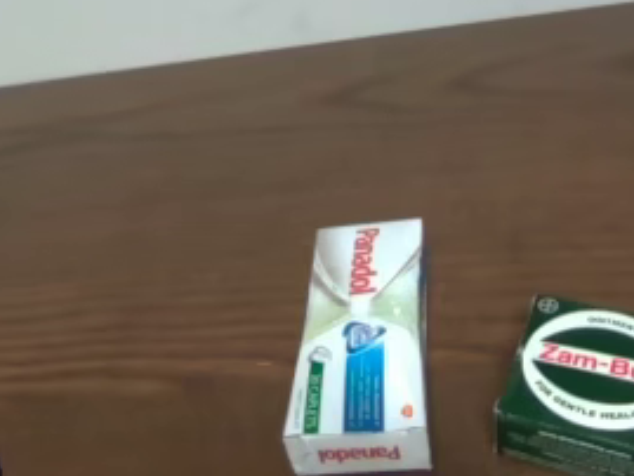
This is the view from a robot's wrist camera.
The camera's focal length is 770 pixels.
Q: To push the green Zam-Buk box @ [602, 401] off the farther of the photo's left and right edges, which side of it do I poke, left or right?
Options: right | left
A: right
Q: If you stood in front of the camera facing into its lens, which hand would be on the side of the green Zam-Buk box @ [602, 401]: left or right?
Options: left | right
A: left
